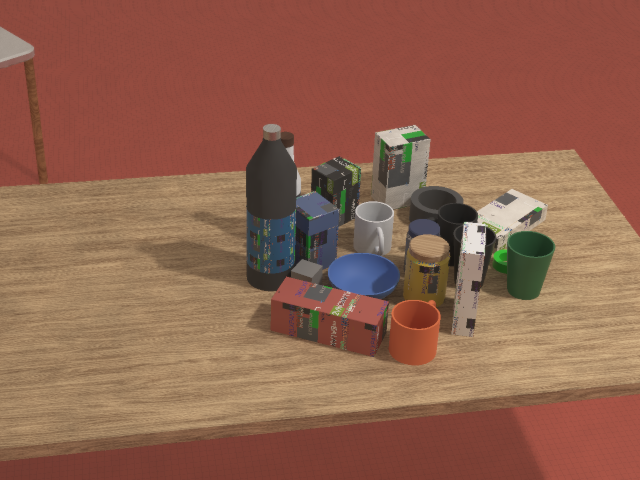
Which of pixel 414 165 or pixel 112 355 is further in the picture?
pixel 414 165

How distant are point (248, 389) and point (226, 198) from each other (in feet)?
1.914

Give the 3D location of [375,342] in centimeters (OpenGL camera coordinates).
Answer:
(9.3, -17.1, -185.6)

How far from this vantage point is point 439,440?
8.650 feet

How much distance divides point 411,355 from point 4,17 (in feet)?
10.887

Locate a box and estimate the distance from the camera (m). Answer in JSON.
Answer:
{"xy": [511, 216], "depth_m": 2.183}

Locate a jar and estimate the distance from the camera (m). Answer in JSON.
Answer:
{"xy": [427, 269], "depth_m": 1.930}

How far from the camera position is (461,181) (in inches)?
92.88

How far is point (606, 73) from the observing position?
434.8 centimetres

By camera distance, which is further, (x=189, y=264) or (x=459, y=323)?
(x=189, y=264)

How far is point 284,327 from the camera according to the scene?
1907 millimetres

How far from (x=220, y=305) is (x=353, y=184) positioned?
38.4 centimetres

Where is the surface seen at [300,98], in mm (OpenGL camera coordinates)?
(-72, 520, -4086)

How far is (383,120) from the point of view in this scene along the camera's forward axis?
3964 millimetres

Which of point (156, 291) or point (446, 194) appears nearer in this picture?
point (156, 291)

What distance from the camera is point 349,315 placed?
72.94 inches

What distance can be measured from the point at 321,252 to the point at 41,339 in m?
0.524

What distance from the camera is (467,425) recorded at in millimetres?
2682

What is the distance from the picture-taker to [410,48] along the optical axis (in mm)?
4483
